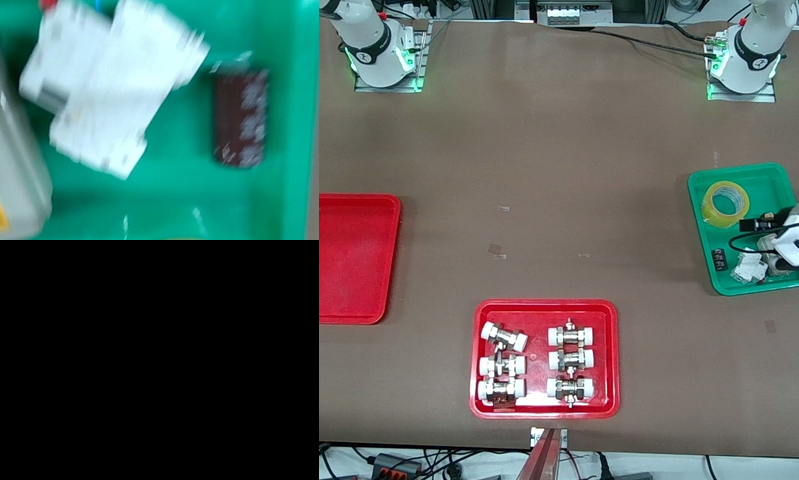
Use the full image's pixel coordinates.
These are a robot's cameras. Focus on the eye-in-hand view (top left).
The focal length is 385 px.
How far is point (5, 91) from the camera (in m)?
0.177
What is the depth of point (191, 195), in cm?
24.2
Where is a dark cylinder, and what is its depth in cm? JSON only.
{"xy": [240, 118], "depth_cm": 19.5}
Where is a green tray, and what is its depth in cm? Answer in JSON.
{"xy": [216, 216], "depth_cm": 25.0}
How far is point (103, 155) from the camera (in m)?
0.188
